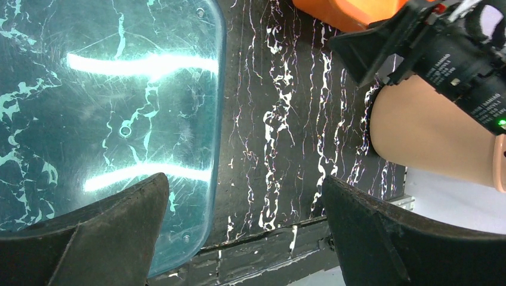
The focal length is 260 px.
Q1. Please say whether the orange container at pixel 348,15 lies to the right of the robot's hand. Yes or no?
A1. Yes

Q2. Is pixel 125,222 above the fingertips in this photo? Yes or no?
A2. No

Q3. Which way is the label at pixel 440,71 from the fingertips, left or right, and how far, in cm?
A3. right by 19.8

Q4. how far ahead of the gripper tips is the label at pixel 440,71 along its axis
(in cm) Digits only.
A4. 14.2

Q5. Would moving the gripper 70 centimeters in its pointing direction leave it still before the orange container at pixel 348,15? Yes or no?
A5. No

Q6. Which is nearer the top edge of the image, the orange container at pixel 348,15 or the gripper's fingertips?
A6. The orange container at pixel 348,15

